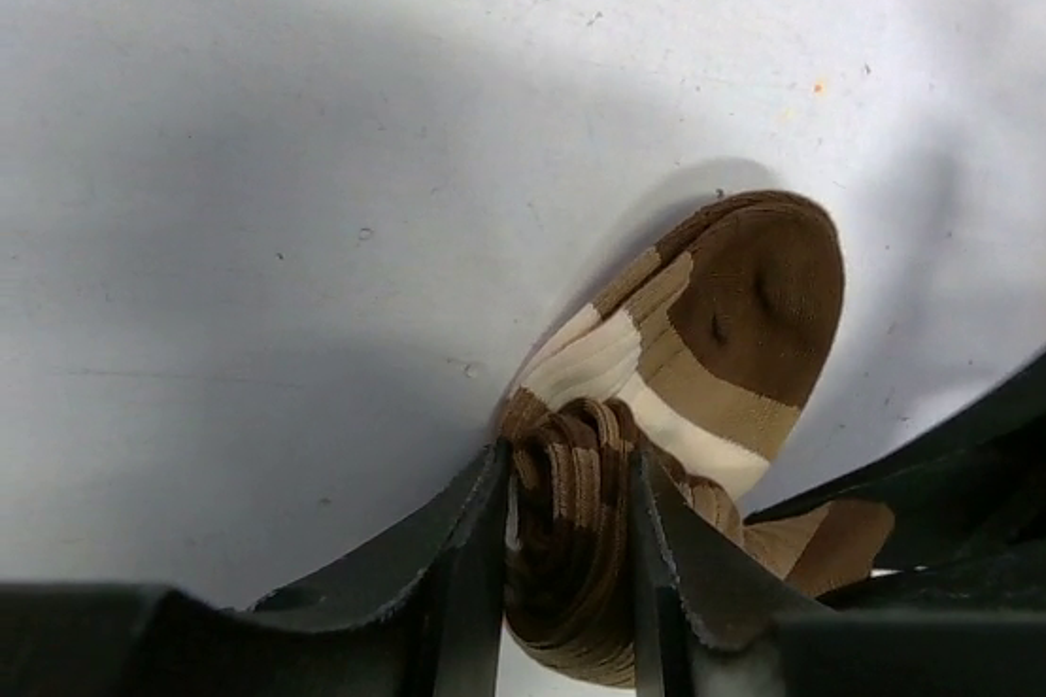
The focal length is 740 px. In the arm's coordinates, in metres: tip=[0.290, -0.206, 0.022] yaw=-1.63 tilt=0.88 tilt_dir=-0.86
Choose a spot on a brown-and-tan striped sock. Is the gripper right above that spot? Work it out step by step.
Brown-and-tan striped sock: at (693, 357)
Spot straight below the gripper: (572, 464)
Gap right in the image ≈ 0.035 m
Gap up in the image ≈ 0.015 m
Image right, in the arm's axes = (cos(yaw), sin(yaw)) = (cos(-1.63), sin(-1.63)) = (-0.059, -0.998)
Image up, in the arm's axes = (-sin(yaw), cos(yaw)) = (0.998, -0.059)
Move = gap right × image right + gap up × image up = 0.035 × (-0.059, -0.998) + 0.015 × (0.998, -0.059) = (0.013, -0.036) m
Target = tip + move = (0.290, -0.206) + (0.013, -0.036) = (0.303, -0.242) m
Distance to move = √(0.013² + (-0.036)²) = 0.038 m
Lined up (within 0.02 m)? 0.038 ≥ 0.02, so no
